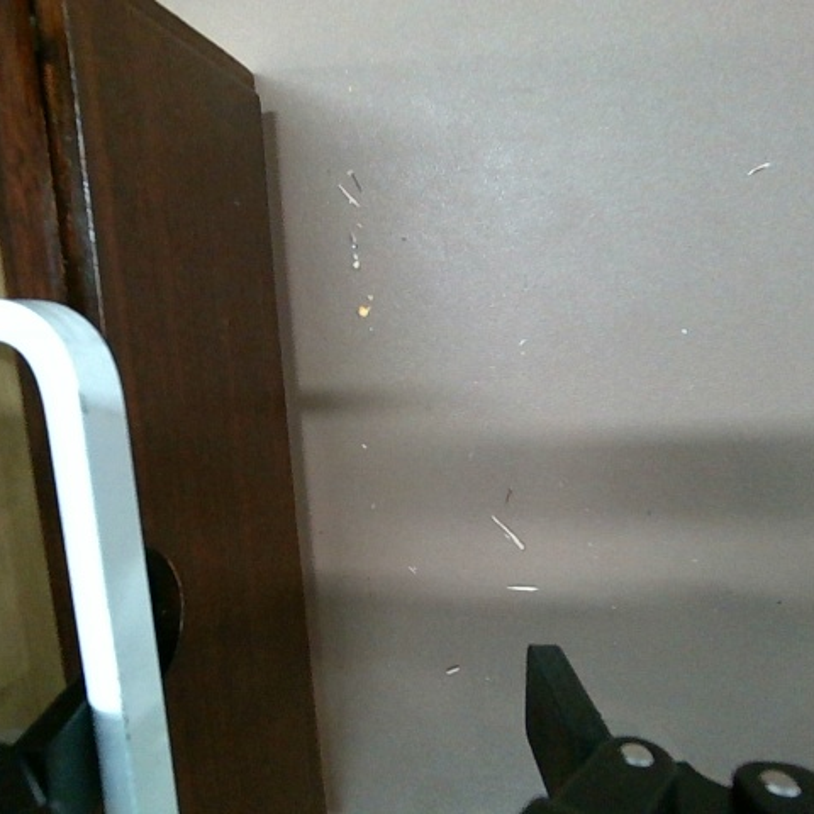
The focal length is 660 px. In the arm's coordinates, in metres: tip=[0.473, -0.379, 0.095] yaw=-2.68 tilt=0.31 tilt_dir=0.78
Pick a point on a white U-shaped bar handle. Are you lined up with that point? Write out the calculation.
White U-shaped bar handle: pixel (70, 360)
Spot straight below the gripper: (424, 524)
Error right in the picture ≈ -0.028 m
Error up in the picture ≈ 0.081 m
Picture right, in the arm's axes = (cos(yaw), sin(yaw)) = (cos(-2.68), sin(-2.68)) = (-0.895, -0.445)
Picture up, in the arm's axes = (-sin(yaw), cos(yaw)) = (0.445, -0.895)
Move = error right × picture right + error up × picture up = -0.028 × (-0.895, -0.445) + 0.081 × (0.445, -0.895) = (0.061, -0.060) m
New position = tip + move = (0.473, -0.379) + (0.061, -0.060) = (0.534, -0.439) m
Length of the move = √(0.061² + (-0.060)²) = 0.086 m
Lined up (within 0.02 m)? 0.086 ≥ 0.02, so no
